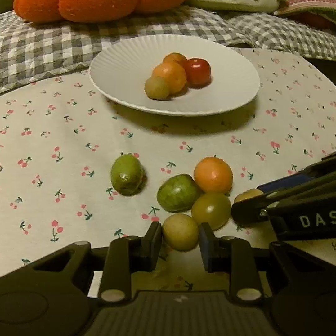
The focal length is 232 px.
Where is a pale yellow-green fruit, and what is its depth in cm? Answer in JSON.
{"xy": [181, 232], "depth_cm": 14.6}
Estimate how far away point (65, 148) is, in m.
0.21
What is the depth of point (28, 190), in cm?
18.4
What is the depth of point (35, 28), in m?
0.28
